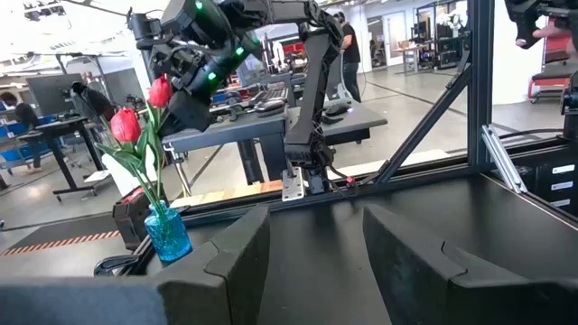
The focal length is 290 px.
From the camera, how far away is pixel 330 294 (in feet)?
1.315

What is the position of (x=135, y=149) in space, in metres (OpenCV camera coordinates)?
(-0.222, -0.022, 0.415)

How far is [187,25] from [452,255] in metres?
0.421

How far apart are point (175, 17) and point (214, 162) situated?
11.704ft

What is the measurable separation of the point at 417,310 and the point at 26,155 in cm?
603.3

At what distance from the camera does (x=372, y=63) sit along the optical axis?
16.186 ft

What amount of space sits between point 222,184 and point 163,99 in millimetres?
2734

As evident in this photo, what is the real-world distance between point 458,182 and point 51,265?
9.283ft

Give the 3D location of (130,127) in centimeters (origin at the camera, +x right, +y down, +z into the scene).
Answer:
(-21.3, -4.9, 38.4)

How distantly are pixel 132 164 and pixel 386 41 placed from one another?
5149 mm

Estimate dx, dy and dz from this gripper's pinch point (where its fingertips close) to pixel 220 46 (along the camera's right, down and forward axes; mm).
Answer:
(-114, -194, 320)

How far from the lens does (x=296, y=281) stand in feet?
1.436

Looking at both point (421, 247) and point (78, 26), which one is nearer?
point (421, 247)

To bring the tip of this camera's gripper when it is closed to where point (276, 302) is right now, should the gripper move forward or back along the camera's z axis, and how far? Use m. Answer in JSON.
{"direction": "forward", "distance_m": 0.296}

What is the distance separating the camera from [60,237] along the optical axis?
104.29 inches

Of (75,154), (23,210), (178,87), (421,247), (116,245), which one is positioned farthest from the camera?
(75,154)

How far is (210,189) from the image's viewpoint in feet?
10.026

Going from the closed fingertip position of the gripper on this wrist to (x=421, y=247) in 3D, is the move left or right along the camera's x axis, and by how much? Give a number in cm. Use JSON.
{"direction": "right", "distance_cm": 2.1}

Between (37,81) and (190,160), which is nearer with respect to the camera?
(37,81)

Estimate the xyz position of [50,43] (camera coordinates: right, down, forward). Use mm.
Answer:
(-3445, -1732, 4129)

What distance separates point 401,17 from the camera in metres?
4.688

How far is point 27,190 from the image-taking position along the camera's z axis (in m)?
4.244

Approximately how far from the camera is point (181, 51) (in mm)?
434

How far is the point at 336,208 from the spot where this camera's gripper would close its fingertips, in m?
0.513

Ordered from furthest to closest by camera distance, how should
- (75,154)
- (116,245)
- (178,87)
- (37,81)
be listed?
(75,154), (37,81), (116,245), (178,87)

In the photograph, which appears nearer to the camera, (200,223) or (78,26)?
(200,223)

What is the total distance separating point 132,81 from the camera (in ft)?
15.379
